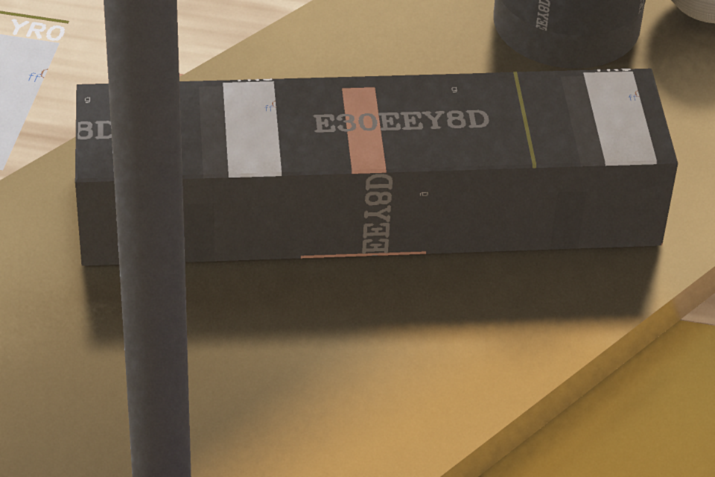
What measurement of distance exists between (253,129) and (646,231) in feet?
0.427

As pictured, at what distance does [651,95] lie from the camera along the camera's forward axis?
2.251 ft

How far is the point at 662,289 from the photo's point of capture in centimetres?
67.7

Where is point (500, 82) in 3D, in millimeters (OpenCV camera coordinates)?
(46, -50, 688)

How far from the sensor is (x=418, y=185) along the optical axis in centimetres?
66.2

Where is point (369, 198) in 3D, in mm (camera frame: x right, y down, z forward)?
(4, -12, 664)

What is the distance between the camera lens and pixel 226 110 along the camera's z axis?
2.209ft

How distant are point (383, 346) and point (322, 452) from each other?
0.046 metres

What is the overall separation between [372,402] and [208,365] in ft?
0.168

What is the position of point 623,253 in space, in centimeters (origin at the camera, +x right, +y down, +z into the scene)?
(8.6, 0.5, 68.8)

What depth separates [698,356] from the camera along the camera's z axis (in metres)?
0.678

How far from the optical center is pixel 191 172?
0.653 m

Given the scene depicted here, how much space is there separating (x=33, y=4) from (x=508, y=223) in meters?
0.219

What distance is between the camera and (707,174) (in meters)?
0.716

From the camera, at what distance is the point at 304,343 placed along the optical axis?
65.5cm

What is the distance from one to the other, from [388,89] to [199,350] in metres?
0.105

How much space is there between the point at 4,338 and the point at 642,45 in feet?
0.842

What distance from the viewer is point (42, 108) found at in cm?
75.0
